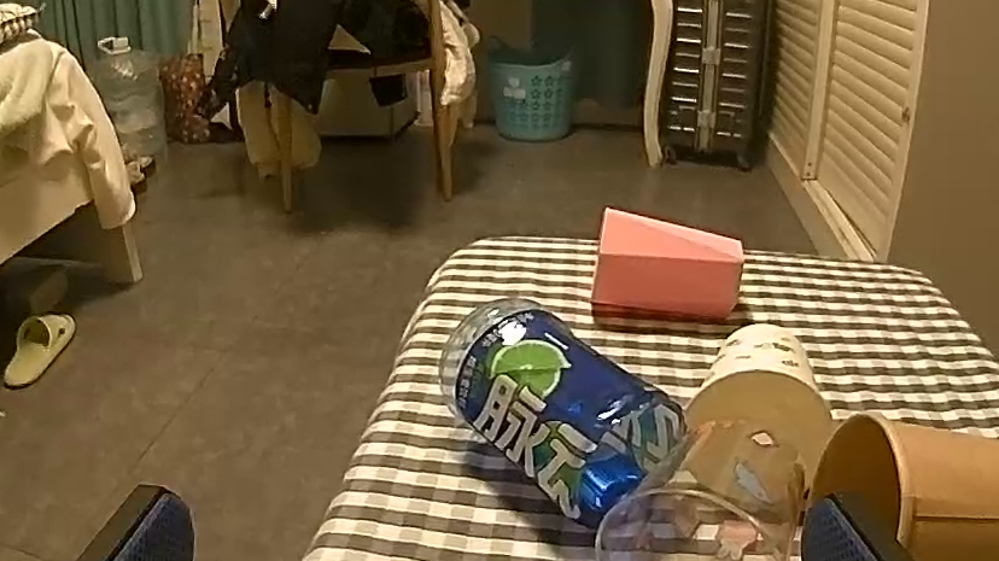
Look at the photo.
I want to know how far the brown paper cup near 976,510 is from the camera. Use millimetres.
208 millimetres
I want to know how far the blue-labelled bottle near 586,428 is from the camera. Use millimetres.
283 millimetres
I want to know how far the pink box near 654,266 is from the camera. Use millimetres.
453 millimetres
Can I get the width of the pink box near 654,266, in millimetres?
58 millimetres
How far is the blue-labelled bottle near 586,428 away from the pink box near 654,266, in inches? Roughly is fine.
8 inches
